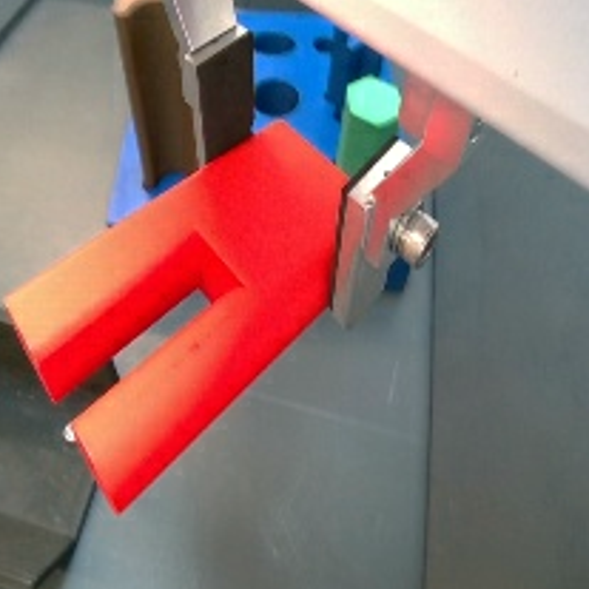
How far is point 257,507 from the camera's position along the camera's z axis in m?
0.28

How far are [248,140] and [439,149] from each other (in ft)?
0.25

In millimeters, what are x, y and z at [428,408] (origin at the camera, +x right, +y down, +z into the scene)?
(94, 61, 318)

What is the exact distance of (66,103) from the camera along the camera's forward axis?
44.8cm

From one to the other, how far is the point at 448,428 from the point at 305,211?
0.20 meters

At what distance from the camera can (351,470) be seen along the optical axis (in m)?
0.29

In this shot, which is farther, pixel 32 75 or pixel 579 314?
pixel 32 75

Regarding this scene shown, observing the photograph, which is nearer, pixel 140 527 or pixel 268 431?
pixel 140 527

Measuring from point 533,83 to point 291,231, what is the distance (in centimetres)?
8.4

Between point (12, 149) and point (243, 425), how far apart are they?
313 mm

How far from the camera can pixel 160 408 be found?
10.8 cm

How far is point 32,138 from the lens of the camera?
1.379 ft

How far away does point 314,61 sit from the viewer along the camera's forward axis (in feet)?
1.38

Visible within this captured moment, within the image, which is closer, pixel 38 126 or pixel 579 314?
pixel 579 314

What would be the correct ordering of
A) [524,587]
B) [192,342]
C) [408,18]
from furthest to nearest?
[524,587]
[192,342]
[408,18]

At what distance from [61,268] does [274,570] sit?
19.5 centimetres

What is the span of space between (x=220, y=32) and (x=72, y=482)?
22.7 centimetres

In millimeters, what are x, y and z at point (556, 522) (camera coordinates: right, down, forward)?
(129, 85, 224)

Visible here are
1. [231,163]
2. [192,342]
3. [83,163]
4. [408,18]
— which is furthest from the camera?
[83,163]

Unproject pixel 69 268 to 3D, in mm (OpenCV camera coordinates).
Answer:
(-65, -6, 123)

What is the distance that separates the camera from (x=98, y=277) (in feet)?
0.40

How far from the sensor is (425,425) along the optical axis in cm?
31.2

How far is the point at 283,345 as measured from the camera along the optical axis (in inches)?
5.17
